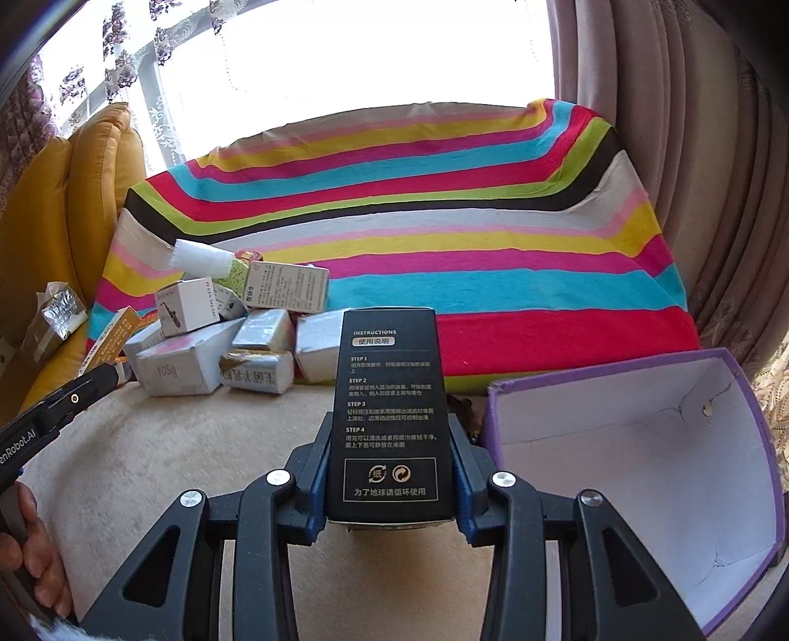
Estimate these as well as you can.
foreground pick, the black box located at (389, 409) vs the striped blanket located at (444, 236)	The black box.
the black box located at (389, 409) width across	3.7 centimeters.
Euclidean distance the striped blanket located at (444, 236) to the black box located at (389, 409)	30.5 centimeters.
